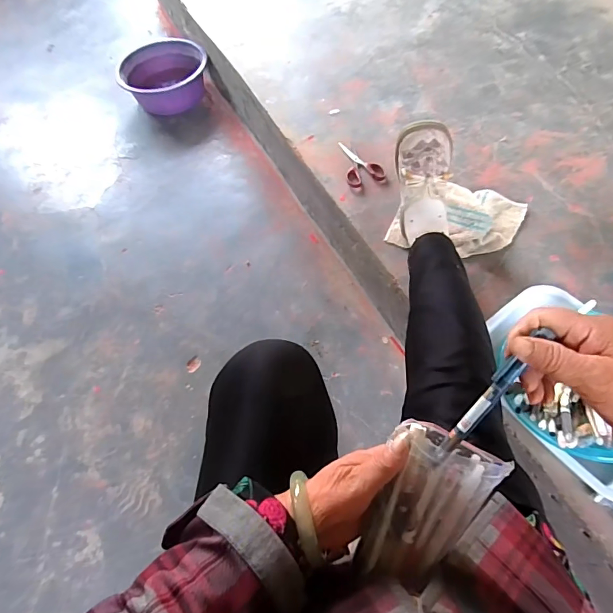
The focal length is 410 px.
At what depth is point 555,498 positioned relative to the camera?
604mm

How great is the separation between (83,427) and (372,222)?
0.734m

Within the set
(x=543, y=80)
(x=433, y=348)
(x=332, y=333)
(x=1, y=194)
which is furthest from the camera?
(x=1, y=194)

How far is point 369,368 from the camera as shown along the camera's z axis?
895 millimetres

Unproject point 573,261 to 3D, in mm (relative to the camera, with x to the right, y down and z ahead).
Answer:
(504, -85, 778)

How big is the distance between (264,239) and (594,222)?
0.726 metres

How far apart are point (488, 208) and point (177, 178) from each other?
2.800 feet

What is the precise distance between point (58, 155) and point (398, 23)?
3.629ft

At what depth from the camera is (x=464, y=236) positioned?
0.791 metres

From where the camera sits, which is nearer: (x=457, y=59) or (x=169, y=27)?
(x=457, y=59)

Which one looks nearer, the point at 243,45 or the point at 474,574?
the point at 474,574

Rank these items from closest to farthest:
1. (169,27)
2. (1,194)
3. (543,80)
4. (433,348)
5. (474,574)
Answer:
(474,574) < (433,348) < (543,80) < (1,194) < (169,27)

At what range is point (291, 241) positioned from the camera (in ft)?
3.517

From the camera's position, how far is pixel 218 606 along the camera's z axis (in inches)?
11.36

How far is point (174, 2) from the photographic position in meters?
1.424

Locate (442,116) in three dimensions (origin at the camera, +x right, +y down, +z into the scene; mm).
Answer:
(332, -464, 1008)

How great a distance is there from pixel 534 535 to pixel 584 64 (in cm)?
118.6

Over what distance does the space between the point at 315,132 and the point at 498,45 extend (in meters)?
0.595

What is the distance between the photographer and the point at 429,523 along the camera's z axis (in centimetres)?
35.0

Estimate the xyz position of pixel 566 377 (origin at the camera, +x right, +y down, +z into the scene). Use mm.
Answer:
(177, 49, 281)

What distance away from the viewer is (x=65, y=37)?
160.0cm

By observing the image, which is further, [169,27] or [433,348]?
[169,27]

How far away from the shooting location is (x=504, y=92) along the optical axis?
40.21 inches
